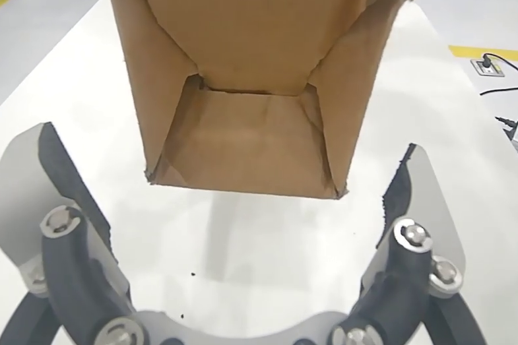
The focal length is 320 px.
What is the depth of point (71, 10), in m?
1.875
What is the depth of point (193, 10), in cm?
8.6
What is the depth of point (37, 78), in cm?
40.4
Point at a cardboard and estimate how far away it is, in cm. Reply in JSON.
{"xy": [254, 38], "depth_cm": 9.3}
